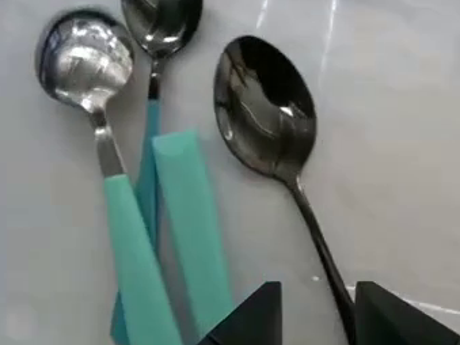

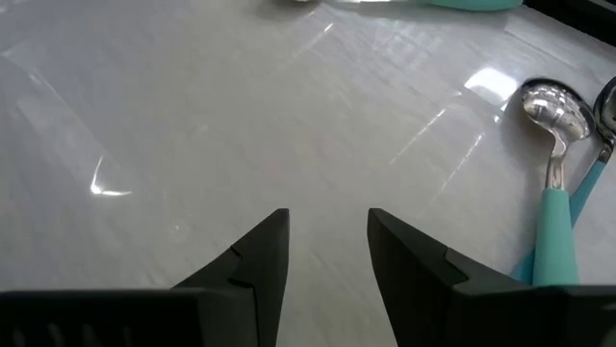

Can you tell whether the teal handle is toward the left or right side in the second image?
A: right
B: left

A

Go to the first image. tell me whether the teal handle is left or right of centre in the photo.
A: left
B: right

A

